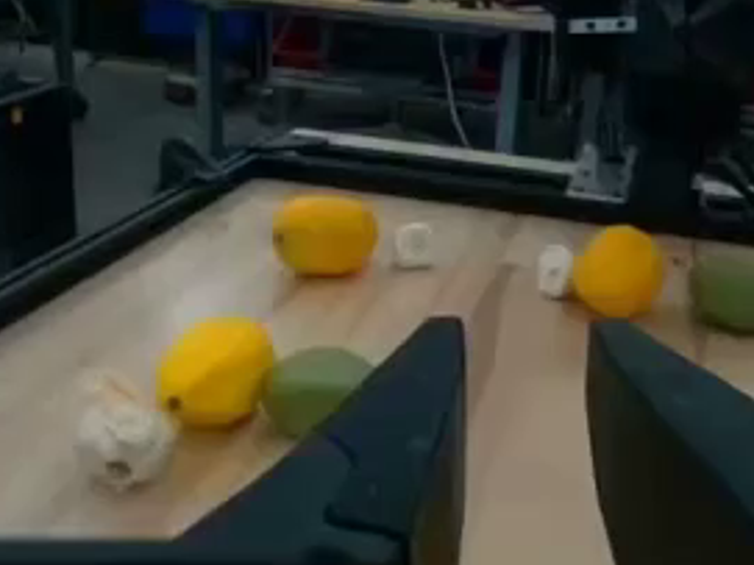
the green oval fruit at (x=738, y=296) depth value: 0.566 m
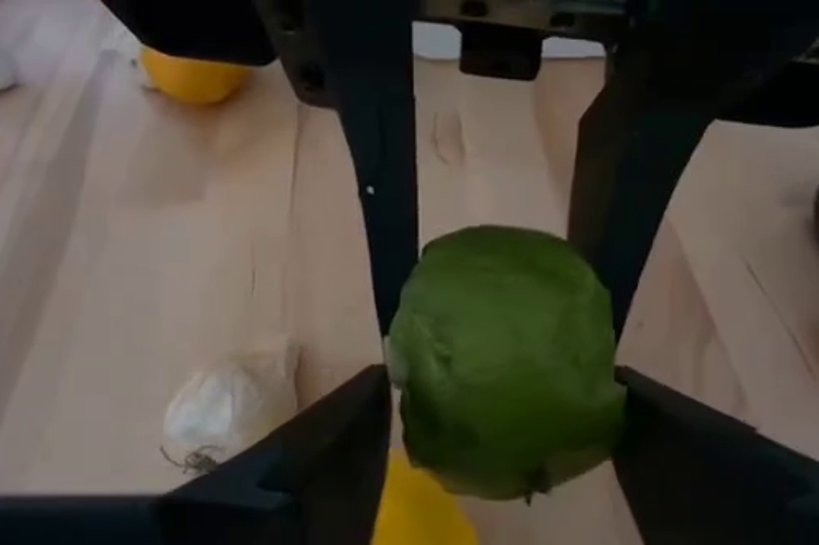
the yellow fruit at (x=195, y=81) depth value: 0.291 m
